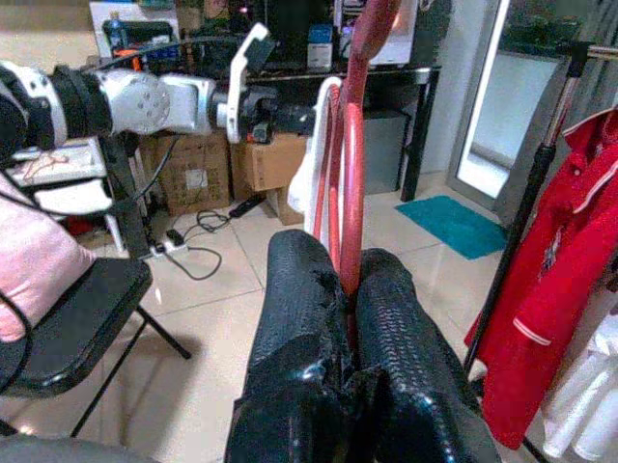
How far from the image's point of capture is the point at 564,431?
614 mm

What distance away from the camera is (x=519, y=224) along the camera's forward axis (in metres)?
0.75

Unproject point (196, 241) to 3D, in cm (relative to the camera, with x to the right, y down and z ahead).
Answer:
(-47.9, 7.0, 168.0)

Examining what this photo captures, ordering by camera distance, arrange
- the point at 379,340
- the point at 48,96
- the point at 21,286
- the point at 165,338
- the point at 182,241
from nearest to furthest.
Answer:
the point at 379,340
the point at 48,96
the point at 21,286
the point at 165,338
the point at 182,241

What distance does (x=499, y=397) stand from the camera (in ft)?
2.48

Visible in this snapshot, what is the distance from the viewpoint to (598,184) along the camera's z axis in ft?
1.77

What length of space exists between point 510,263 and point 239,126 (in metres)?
0.63

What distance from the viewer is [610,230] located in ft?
1.64

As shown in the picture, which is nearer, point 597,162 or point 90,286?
point 597,162

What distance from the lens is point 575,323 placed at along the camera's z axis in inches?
22.50

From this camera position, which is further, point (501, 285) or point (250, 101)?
point (501, 285)

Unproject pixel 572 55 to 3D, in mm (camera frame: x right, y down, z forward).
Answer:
(432, -277, 629)

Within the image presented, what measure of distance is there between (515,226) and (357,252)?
789 mm

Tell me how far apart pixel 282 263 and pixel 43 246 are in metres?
0.93

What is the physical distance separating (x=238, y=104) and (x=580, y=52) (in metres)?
0.57

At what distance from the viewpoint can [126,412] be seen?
0.99 meters

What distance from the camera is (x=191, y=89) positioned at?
42.8 cm

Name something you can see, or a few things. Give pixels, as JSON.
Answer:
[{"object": "red hanger", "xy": [349, 164]}]
